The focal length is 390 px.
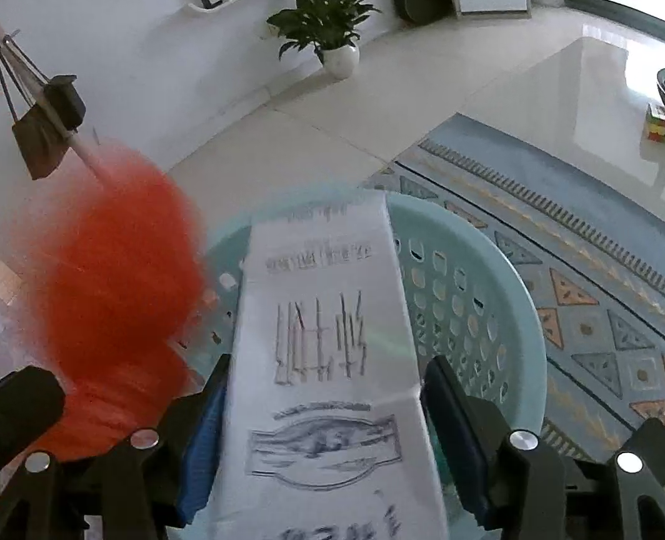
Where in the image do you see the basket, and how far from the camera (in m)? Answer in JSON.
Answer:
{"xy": [469, 290], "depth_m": 0.236}

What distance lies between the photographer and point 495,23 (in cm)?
177.1

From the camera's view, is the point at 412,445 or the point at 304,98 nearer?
the point at 412,445

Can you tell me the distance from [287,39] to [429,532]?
2.02 meters

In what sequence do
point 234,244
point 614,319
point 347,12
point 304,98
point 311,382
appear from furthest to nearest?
point 304,98 > point 347,12 > point 614,319 > point 234,244 > point 311,382

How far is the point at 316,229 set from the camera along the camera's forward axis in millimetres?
132

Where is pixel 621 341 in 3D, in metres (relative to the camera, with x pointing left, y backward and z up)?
(-0.353, -0.368, -0.087)

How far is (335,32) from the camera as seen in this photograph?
151.0 centimetres

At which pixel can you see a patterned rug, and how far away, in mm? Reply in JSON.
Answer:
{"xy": [617, 315], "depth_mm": 387}

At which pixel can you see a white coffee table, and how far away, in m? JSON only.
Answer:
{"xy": [587, 115], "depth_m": 0.601}

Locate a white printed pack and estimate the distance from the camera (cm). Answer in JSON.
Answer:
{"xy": [330, 303], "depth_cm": 11.1}

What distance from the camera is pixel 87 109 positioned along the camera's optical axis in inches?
51.08

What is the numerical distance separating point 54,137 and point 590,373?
161.6cm

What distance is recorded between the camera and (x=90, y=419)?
10.7 cm

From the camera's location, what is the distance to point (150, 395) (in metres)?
0.11

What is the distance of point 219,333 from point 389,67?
1760 mm

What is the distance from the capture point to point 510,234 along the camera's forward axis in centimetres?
50.8

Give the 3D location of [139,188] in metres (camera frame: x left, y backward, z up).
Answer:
(0.064, -0.114, 0.027)

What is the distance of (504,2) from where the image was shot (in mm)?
1759

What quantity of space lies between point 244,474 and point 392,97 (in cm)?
165.1

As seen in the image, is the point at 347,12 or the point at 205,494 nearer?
the point at 205,494
